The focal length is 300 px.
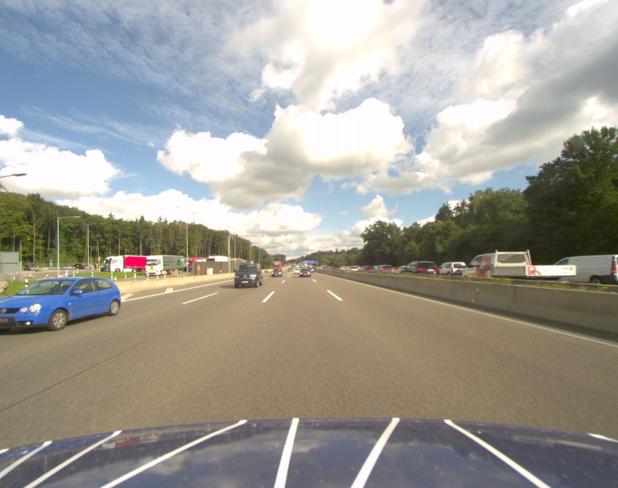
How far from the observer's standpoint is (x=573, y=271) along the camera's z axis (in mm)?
12293

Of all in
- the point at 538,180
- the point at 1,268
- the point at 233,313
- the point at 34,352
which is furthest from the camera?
the point at 538,180

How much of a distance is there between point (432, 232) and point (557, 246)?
126 ft

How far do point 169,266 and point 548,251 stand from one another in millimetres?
63701

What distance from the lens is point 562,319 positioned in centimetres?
718

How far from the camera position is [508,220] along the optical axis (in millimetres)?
55968

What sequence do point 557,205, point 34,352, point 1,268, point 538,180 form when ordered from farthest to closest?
point 538,180
point 557,205
point 1,268
point 34,352

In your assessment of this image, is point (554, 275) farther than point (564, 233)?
No

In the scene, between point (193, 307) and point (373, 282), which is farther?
point (373, 282)

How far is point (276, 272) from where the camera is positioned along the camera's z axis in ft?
172

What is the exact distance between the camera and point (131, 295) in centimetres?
1959

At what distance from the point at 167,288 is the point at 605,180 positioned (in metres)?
52.6

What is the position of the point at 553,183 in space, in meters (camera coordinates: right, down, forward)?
(30.57, -7.36, 39.75)

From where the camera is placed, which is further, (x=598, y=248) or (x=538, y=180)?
(x=538, y=180)

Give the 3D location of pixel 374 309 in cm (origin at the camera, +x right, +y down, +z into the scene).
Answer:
(237, 250, 1096)

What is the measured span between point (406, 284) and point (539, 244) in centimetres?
3666

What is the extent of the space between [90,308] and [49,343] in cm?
216

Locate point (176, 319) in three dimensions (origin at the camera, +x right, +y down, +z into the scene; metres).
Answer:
(-4.52, 2.60, 9.63)

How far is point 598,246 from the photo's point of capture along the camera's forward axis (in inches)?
1413

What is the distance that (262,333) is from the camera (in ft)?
24.2

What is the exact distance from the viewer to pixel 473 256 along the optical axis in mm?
59924

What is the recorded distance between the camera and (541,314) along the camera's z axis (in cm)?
783

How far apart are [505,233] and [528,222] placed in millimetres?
7481
